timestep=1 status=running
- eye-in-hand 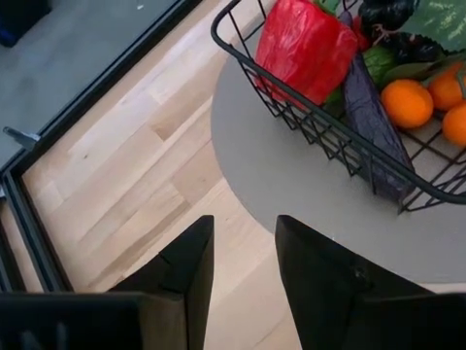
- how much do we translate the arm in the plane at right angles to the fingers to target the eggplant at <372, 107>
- Right 0.118 meters and up 0.023 meters.
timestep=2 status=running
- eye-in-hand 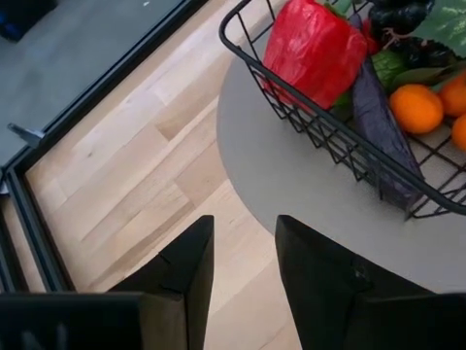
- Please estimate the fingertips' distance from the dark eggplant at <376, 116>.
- Roughly 0.197 meters.
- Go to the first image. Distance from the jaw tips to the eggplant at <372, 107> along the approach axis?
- Roughly 0.160 meters.
